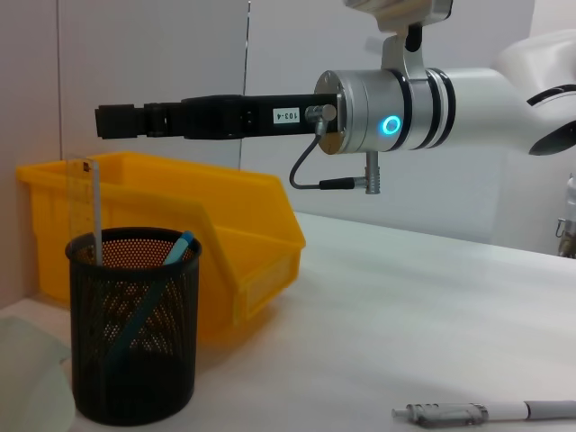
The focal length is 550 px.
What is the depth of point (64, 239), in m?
0.475
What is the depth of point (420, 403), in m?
0.389
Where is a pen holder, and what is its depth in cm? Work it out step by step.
Position in the image: (137, 386)
Opposite edges: (71, 326), (196, 326)
Size in pixels = 196 - 71 = 125 px
Actual size ~ 7.5 cm
Distance from the camera = focal length * actual size / size in pixels = 550 * 7.5 / 125 = 33.0 cm
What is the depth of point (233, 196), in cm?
54.2
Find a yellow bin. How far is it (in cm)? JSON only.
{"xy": [238, 213], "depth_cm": 54.4}
